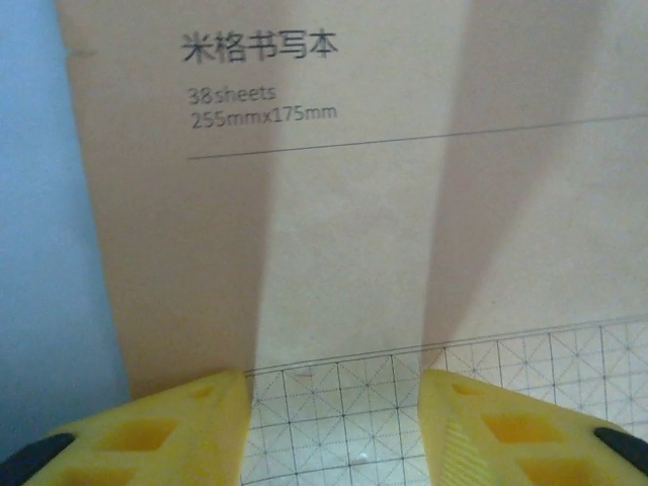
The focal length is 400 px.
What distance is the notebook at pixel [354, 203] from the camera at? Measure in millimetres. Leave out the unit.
88
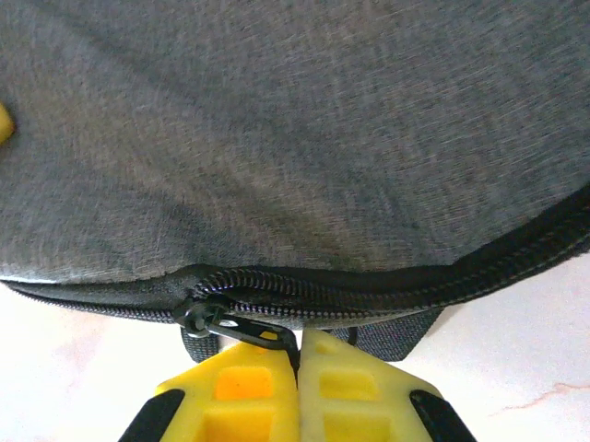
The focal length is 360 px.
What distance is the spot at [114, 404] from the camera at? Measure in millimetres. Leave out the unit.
240
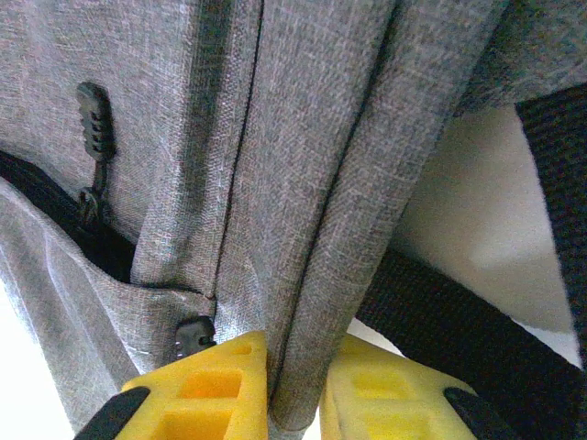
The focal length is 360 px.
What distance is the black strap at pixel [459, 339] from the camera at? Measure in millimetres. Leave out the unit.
89
